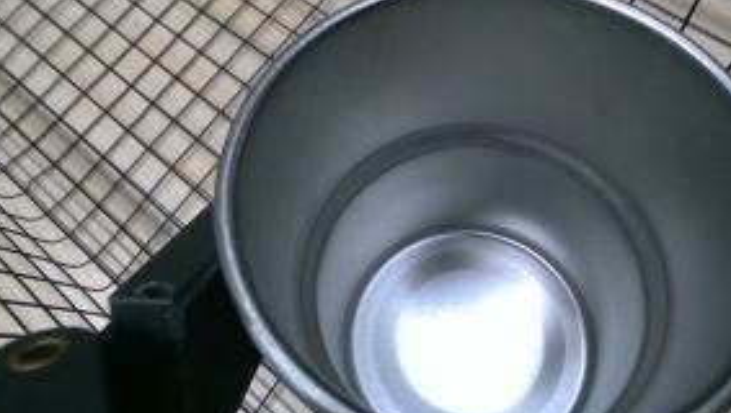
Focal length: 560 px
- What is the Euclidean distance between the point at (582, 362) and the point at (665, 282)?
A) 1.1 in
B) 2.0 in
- A
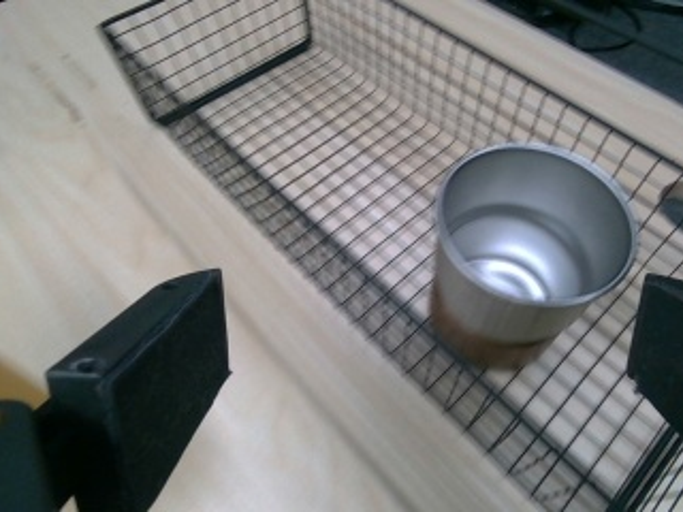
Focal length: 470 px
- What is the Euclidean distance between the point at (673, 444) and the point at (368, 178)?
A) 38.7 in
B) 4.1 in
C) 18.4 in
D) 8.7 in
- D
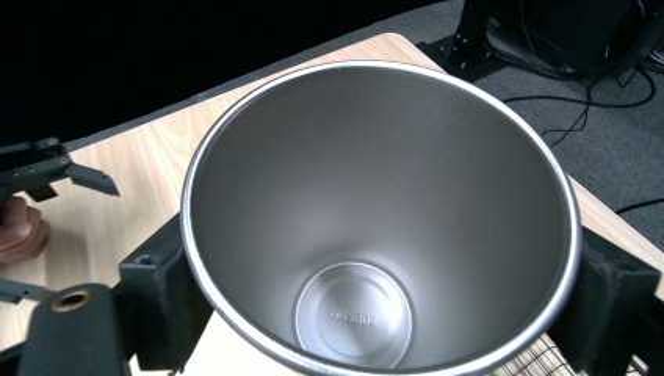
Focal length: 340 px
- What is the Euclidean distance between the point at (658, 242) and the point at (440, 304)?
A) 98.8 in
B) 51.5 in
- B
